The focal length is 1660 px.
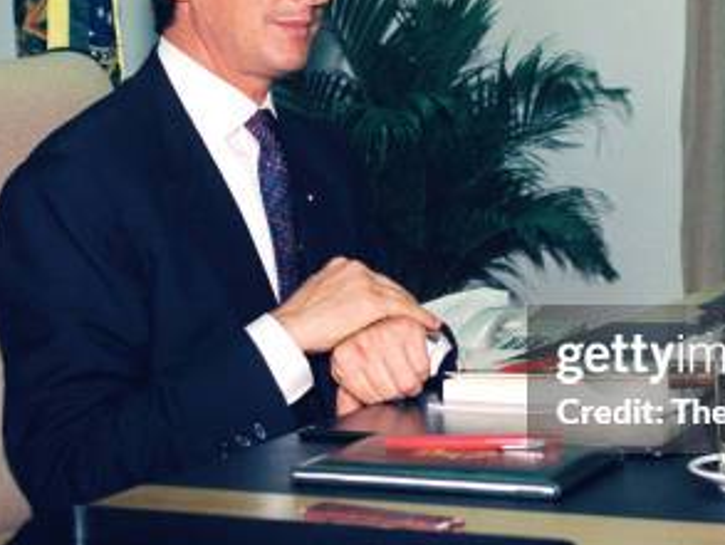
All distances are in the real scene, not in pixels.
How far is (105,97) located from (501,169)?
2442 mm

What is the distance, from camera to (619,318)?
240 cm

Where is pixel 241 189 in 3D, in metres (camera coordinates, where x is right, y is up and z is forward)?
(-0.15, 0.10, 2.08)

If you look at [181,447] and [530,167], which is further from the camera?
[530,167]

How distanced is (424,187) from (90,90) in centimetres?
224

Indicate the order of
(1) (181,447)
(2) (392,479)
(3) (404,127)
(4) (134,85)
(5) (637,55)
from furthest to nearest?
(5) (637,55) > (3) (404,127) > (4) (134,85) > (1) (181,447) > (2) (392,479)

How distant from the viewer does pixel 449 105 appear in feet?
13.6

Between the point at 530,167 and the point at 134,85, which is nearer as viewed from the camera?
the point at 134,85

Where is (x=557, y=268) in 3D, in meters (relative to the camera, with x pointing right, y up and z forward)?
(0.61, 0.01, 5.19)

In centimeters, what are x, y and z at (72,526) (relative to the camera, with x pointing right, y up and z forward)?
(-19, -17, 112)

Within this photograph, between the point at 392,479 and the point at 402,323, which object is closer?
the point at 392,479

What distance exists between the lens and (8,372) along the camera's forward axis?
69.2 inches

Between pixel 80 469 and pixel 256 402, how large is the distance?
18 cm

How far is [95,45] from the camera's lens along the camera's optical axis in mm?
3279

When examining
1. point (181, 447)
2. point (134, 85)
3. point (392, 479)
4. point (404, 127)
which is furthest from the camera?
point (404, 127)

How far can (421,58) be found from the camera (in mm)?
4231

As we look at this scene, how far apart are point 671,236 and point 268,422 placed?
11.5ft

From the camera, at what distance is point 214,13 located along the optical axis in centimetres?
209

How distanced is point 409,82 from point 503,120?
268mm

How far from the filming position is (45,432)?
1.68m

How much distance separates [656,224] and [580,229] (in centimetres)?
81

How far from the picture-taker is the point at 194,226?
6.24 feet

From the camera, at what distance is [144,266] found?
1.87 m
